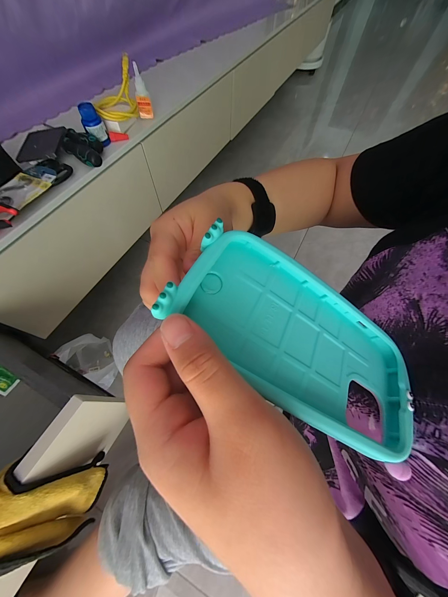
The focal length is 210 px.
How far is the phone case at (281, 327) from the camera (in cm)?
12.6
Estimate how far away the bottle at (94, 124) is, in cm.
46.0
